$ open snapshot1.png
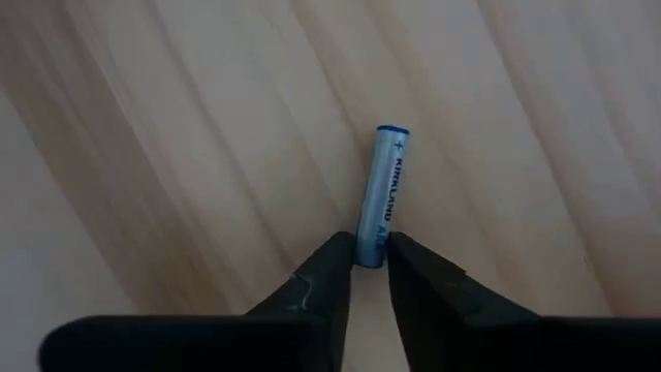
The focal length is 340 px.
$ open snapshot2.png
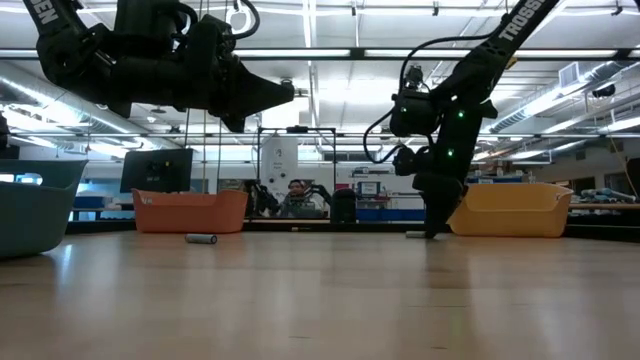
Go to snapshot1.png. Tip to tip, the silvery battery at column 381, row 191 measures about 0.042 metres.
